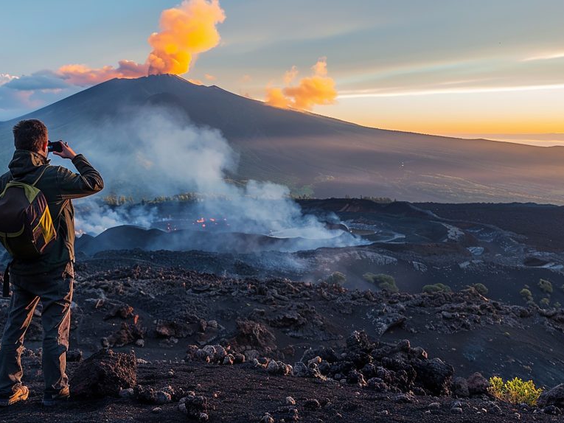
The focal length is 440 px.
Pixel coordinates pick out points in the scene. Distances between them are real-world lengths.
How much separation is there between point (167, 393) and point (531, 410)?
12.1 feet

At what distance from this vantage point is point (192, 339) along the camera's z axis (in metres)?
9.04

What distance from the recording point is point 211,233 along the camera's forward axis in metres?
34.7

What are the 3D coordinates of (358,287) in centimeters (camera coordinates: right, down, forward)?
(415, 411, 2406)

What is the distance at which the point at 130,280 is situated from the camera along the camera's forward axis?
1299 cm

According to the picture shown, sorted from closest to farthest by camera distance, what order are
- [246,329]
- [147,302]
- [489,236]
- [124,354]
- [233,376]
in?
[124,354]
[233,376]
[246,329]
[147,302]
[489,236]

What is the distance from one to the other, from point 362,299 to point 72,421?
1109 cm

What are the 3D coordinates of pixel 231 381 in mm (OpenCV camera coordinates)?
(-527, 1757, 4540)

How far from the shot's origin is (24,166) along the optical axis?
330 cm

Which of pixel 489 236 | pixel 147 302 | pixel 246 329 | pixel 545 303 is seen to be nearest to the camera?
pixel 246 329

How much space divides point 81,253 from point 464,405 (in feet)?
101

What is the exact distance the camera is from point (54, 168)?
3.41m

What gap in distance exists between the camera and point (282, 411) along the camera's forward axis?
360cm

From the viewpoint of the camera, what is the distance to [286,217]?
46881 millimetres

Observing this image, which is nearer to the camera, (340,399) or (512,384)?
(340,399)

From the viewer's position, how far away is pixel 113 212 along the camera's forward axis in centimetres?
5149

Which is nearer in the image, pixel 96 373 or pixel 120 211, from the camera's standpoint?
pixel 96 373

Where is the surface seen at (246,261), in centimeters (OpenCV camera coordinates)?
(-217, 304, 2680)

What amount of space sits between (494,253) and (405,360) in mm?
33533

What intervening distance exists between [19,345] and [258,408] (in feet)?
6.56

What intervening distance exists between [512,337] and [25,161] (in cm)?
1203

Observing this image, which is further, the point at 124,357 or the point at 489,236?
the point at 489,236

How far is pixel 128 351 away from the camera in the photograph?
7.86 metres
